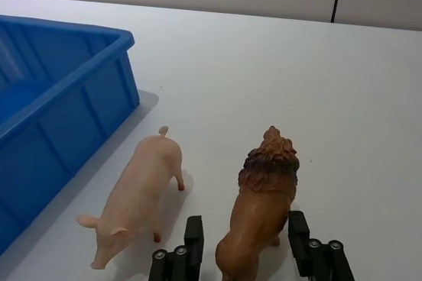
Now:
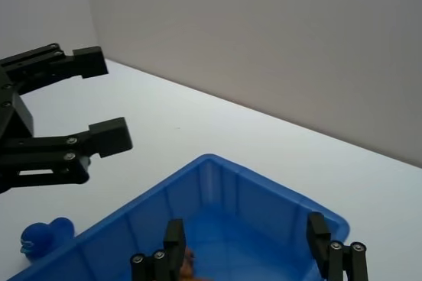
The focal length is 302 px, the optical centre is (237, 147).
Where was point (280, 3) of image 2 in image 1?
out of view
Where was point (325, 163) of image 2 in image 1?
[152, 27]
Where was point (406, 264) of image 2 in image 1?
[218, 79]
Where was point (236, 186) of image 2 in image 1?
[29, 43]
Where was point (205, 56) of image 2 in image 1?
out of view
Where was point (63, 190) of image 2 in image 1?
out of view
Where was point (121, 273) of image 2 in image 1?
out of view
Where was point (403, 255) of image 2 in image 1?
[217, 74]
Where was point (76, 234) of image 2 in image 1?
out of view
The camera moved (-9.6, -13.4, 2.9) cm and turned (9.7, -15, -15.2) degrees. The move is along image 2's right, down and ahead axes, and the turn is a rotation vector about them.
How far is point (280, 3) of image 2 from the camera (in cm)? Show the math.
In image 1: out of view, so can't triangulate
Depth by eye ≈ 46.2 cm
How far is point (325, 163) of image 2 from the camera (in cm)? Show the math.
In image 1: (152, 27)
Lens distortion: small
With the camera's turn undone = (152, 27) rotated by (-9.7, 15, 15.2) degrees = (260, 78)
Parallax in y = 78 − 163 = -85 px
Pixels from centre = 78 − 147 = -69 px
Depth = (focal length × move down − pixels from centre × move ahead) ÷ parallax = (302 × (-13.4) − (-69) × 2.9) ÷ (-85) = (-4046.8 − (-200.1)) ÷ (-85) = -3846.7 ÷ (-85) = 45.3 cm
